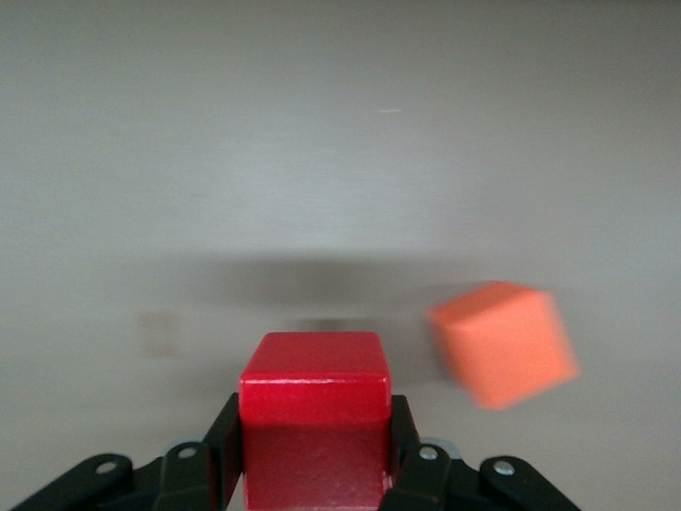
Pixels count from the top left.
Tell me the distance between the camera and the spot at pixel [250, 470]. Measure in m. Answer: 0.136
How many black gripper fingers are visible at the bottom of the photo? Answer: Two
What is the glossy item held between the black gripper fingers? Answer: It is a red block.
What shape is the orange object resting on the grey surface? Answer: A cube
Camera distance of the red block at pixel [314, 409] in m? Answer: 0.135
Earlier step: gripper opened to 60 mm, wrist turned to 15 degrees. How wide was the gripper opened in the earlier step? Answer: The gripper was opened to 60 mm.
